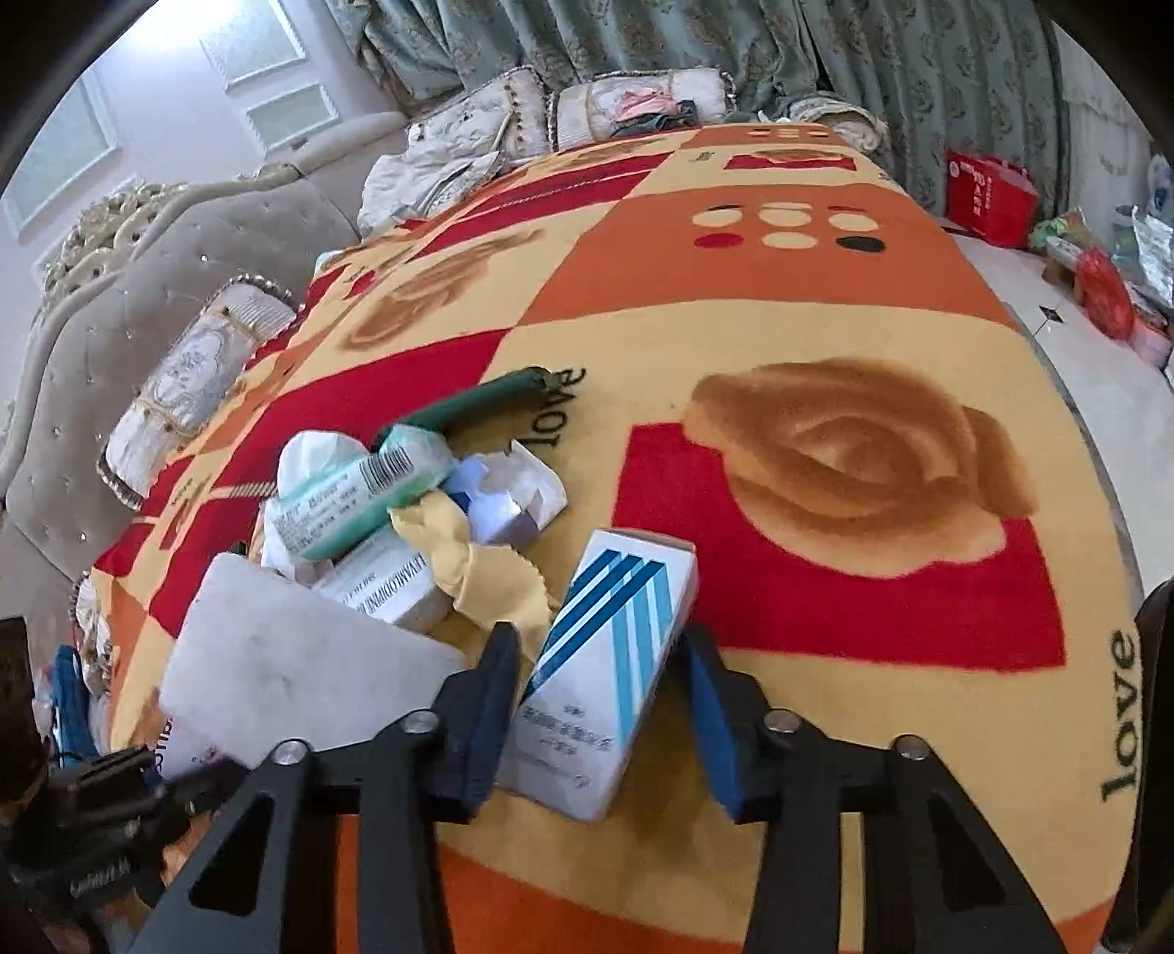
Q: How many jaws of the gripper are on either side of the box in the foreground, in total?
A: Two
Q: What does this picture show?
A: A gripper reaches toward a small box on a bed with a colourful patterned blanket, with other small items and wrappers lying beside it.
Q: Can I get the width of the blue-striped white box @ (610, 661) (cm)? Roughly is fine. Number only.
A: 3
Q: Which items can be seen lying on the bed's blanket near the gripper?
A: Small boxes, a white block, crumpled wrappers, a green-and-white packet and a dark green object
